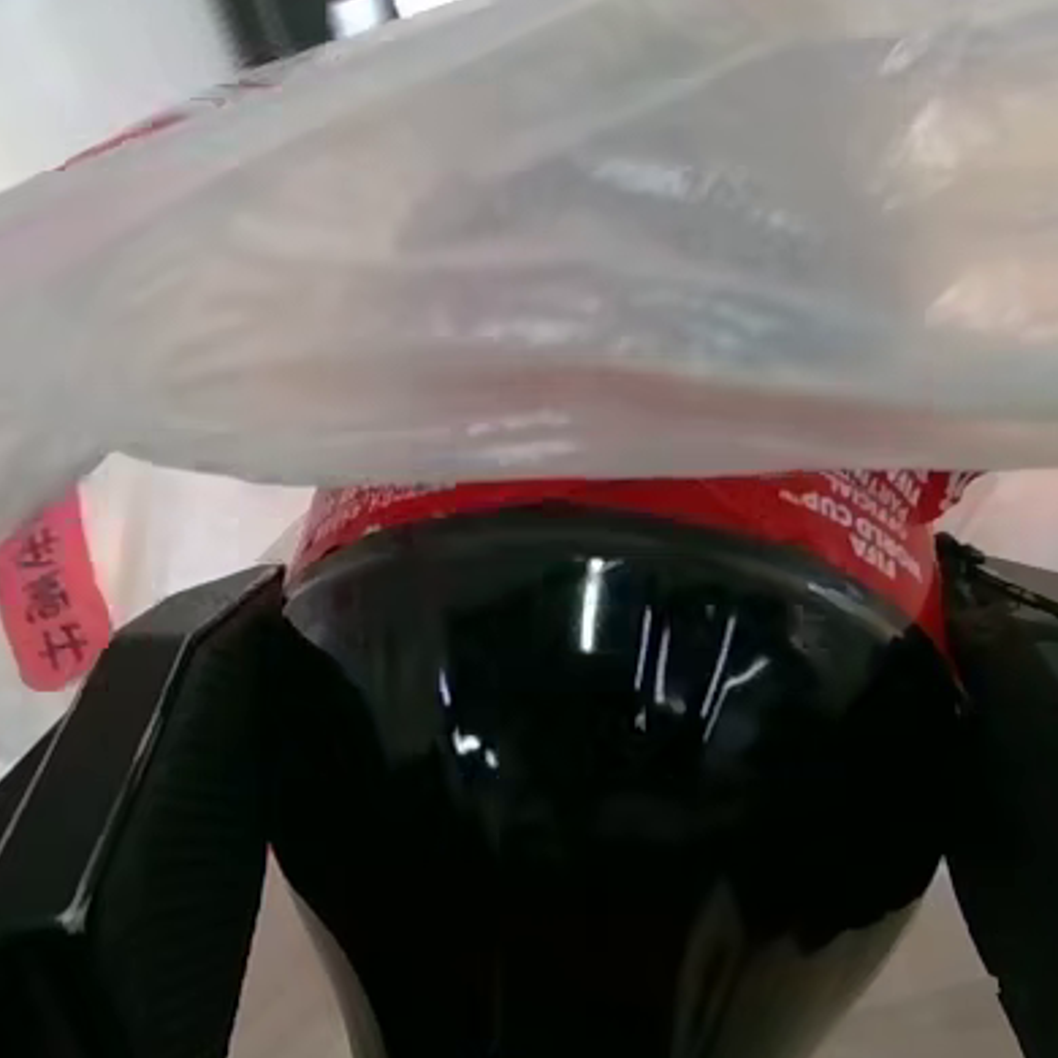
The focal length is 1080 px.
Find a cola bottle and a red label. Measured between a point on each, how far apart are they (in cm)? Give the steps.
Cola bottle: at (617, 758), depth ≈ 7.2 cm
Red label: at (864, 522), depth ≈ 8.3 cm
Gap in the image plane ≈ 2.6 cm
Depth gap = 8.3 − 7.2 = 1.1 cm
Total distance = √(gap in the image plane² + depth gap²) = √(2.6² + 1.1²) = 2.8 cm
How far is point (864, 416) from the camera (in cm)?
9.1
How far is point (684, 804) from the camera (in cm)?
7.2
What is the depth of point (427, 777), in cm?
7.4
